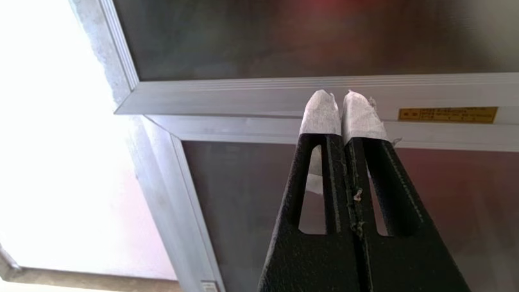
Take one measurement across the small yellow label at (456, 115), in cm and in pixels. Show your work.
Actual span ≈ 8.7 cm
Endpoints: (398, 115), (496, 115)
Span in the image = 496 − 398 = 98 px
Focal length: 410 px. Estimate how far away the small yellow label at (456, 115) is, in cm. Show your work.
Depth = focal length × actual span / span in the image = 410 × 8.7 / 98 = 36.4 cm
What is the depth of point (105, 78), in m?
0.401
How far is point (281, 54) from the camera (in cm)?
37.5
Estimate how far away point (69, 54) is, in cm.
65.3
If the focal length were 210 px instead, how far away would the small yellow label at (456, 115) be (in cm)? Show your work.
Depth = focal length × actual span / span in the image = 210 × 8.7 / 98 = 18.6 cm
